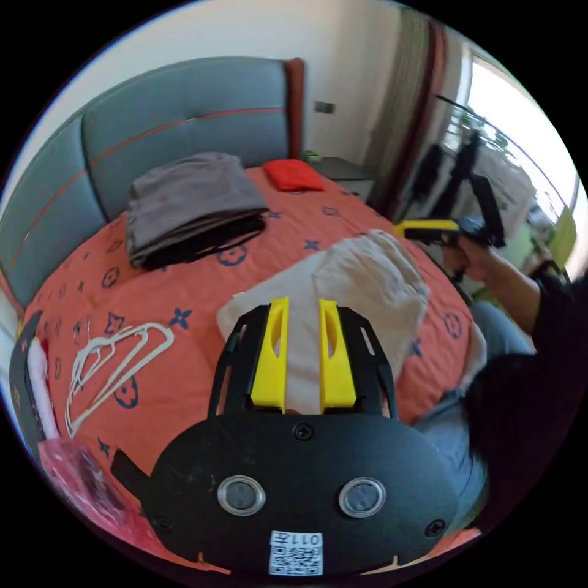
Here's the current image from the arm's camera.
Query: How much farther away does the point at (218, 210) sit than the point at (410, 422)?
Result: Around 0.088 meters.
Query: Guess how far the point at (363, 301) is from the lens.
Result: Around 0.261 meters.
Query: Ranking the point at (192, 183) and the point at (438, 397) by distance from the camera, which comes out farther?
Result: The point at (192, 183).
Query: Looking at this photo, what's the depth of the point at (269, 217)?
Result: Around 0.432 meters.
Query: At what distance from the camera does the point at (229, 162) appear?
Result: Around 0.345 meters.
